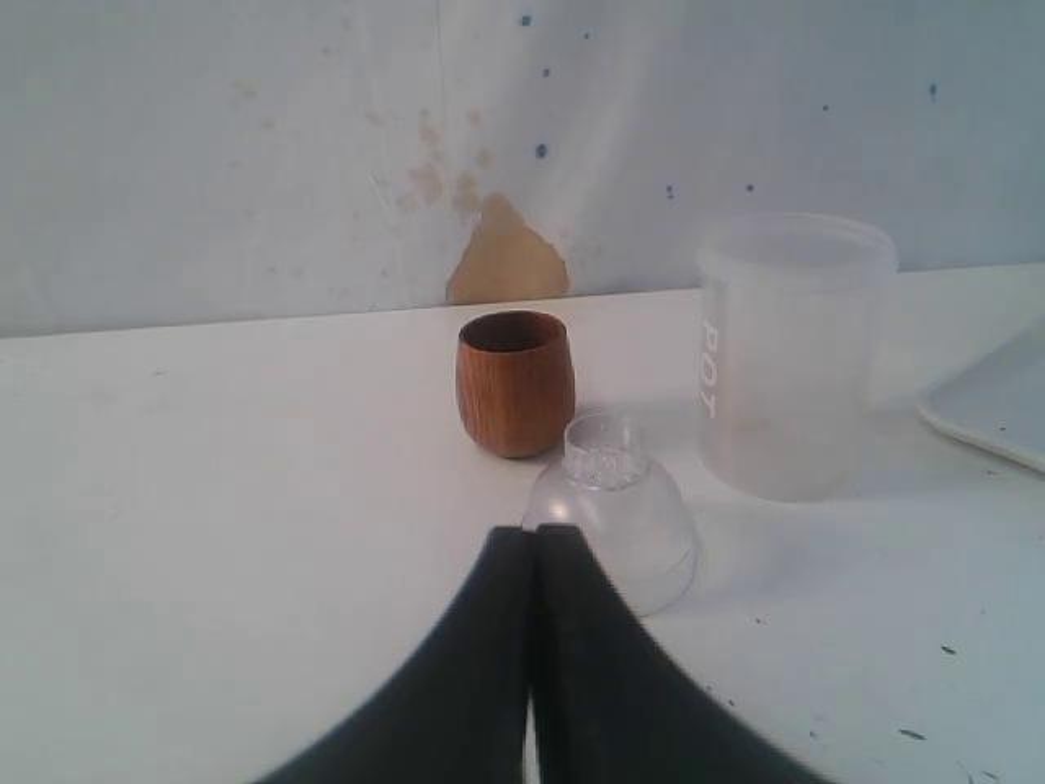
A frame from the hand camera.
If you numbered the frosted translucent cup at (795, 350) and the brown wooden cup at (518, 381) from left to right, which would get number 1: the brown wooden cup at (518, 381) or the frosted translucent cup at (795, 350)? Return JSON.
=> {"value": "the brown wooden cup"}
Slicing the image top to bottom at a point between the frosted translucent cup at (795, 350) and the brown wooden cup at (518, 381), would the brown wooden cup at (518, 381) be in the left or right half? Return JSON.
=> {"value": "left"}
